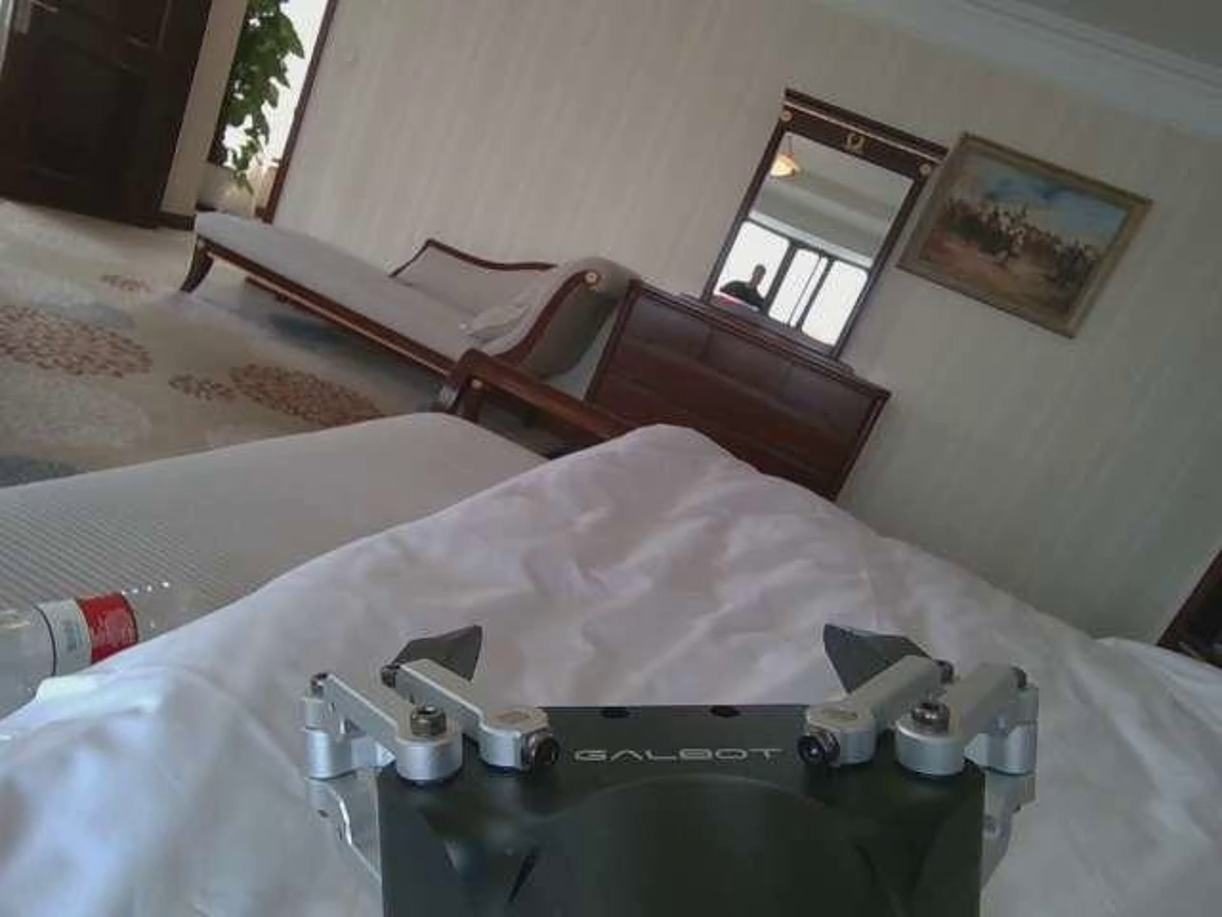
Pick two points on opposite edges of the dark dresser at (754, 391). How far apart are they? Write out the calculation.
Actual size ≈ 110.9 cm
Opposite edges: (609, 337), (867, 434)
Size in the image = √((867 - 609)² + (434 - 337)²) = 276 px
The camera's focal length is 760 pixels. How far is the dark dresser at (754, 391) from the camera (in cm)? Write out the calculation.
Depth = focal length · actual size / size in the image = 760 · 110.9 / 276 = 305.4 cm
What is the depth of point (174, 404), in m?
2.208
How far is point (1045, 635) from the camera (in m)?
1.337
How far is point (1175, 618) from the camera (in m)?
3.117
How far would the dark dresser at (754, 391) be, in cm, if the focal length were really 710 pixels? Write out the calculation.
Depth = focal length · actual size / size in the image = 710 · 110.9 / 276 = 285.3 cm
